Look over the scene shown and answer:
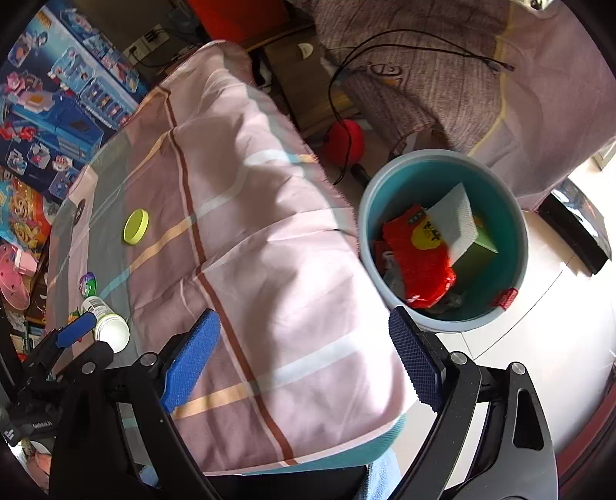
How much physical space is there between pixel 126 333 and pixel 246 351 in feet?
0.66

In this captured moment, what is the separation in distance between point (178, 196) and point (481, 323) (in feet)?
1.32

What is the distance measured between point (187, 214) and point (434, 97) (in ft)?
1.24

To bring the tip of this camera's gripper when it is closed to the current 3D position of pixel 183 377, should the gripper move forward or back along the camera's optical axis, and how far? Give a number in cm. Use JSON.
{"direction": "back", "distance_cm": 5.8}

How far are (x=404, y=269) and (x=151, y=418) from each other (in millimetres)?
322

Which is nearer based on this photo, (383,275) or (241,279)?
(241,279)

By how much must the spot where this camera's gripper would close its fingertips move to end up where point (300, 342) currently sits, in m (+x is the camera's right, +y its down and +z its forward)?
(-0.004, 0.039, 0.047)

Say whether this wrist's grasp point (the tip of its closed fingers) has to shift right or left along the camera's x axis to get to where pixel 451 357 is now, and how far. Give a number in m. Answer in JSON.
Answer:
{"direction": "right", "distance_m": 0.052}

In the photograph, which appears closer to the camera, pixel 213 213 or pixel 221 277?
pixel 221 277

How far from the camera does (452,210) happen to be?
0.938ft

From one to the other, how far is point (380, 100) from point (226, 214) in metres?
0.30

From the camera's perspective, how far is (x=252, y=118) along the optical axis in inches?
9.52

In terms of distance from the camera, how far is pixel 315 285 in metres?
0.19

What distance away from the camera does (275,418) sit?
0.17 m

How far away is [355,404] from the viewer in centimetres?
15.5

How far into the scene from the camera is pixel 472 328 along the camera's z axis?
195mm

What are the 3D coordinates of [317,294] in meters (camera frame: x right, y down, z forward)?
(0.010, 0.037, 0.187)

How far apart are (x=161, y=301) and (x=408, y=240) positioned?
35.5cm

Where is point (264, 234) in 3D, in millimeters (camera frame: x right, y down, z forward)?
(-34, -11, 195)

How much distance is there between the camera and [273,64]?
1.480ft

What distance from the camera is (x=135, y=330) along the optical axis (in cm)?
24.0

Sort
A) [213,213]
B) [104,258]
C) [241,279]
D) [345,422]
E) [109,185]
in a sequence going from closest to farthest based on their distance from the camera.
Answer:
[345,422] < [241,279] < [213,213] < [104,258] < [109,185]

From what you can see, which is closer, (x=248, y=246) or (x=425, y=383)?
(x=425, y=383)

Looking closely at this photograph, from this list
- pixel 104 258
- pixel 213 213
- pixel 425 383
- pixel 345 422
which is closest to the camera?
pixel 425 383

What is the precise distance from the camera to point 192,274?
8.87 inches

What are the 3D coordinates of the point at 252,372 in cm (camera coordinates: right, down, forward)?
(-4.7, 11.3, 18.9)

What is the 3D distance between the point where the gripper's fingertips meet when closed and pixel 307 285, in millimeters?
57
